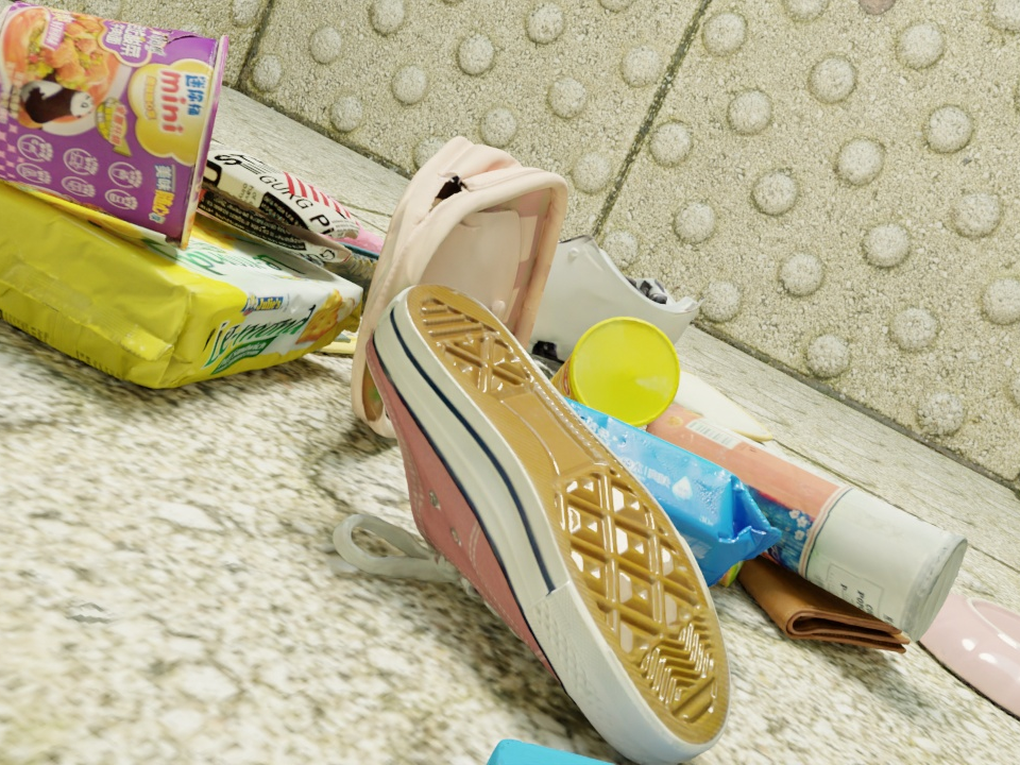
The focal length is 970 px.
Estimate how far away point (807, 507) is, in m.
0.61
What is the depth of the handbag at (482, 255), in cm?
62.6
